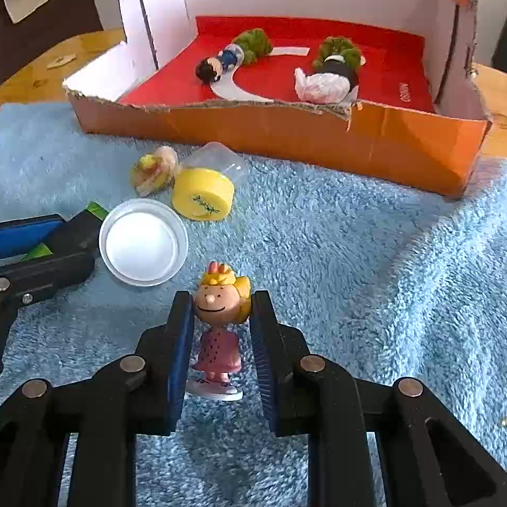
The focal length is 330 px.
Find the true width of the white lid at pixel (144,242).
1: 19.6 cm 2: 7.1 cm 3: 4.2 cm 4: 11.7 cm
3
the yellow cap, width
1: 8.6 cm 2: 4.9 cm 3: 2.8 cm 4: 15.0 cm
3
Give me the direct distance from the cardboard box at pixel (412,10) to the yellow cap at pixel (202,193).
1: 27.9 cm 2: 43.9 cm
1
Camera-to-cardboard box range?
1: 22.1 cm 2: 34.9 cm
1
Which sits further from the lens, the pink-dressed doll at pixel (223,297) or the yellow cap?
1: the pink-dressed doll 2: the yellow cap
2
